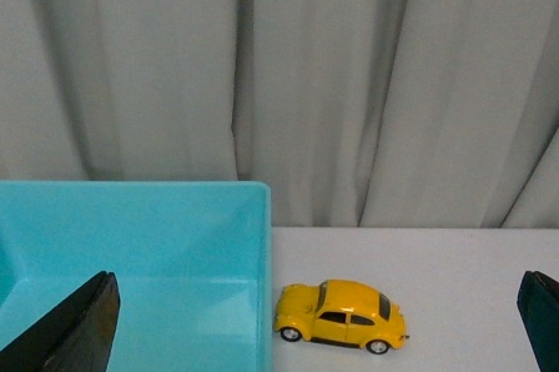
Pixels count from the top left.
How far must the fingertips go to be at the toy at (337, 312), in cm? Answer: Around 30.1 cm
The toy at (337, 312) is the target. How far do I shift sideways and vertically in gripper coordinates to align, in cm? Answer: 4.6 cm right / 21.9 cm down
